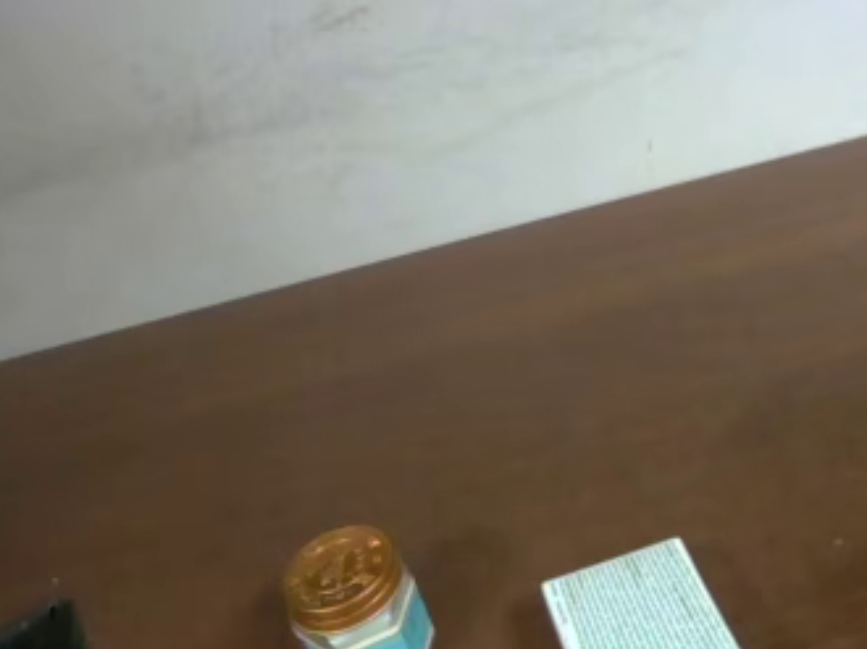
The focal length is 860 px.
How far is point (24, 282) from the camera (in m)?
0.610
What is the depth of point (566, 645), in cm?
26.5
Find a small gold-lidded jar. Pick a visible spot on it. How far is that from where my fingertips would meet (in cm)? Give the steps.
Where the fingertips would meet: at (503, 640), depth ≈ 9.5 cm
Small gold-lidded jar: at (348, 587), depth ≈ 28.1 cm
Ahead = object depth - fingertip depth = 28.1 - 9.5 = 18.6 cm
Right of the fingertips ≈ -5.3 cm
Down from the fingertips ≈ 4.8 cm
Distance = √(ahead² + right² + down²) = √(18.6² + (-5.3)² + 4.8²) = 19.9 cm
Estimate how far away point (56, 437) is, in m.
0.523
